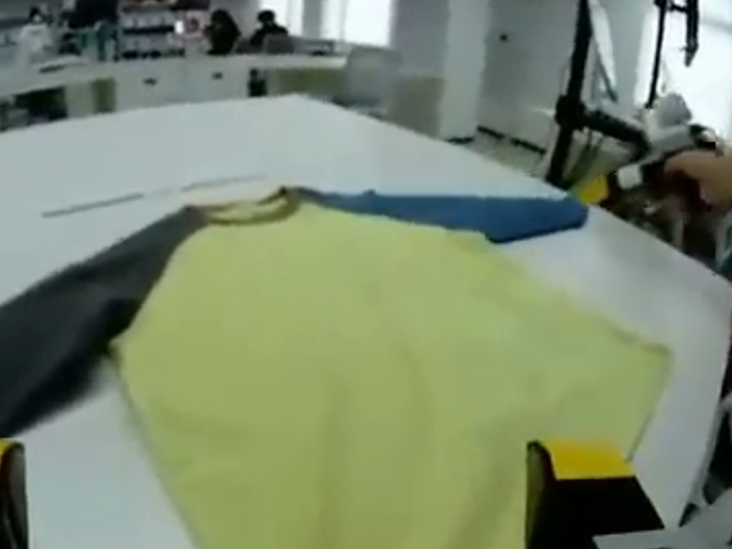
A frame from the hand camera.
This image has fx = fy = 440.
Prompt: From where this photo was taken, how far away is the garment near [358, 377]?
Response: approx. 257 mm

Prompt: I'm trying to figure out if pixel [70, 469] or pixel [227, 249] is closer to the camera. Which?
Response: pixel [70, 469]

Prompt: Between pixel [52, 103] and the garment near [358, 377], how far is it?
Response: approx. 2571 mm

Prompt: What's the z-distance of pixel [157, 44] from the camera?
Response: approx. 4160 mm

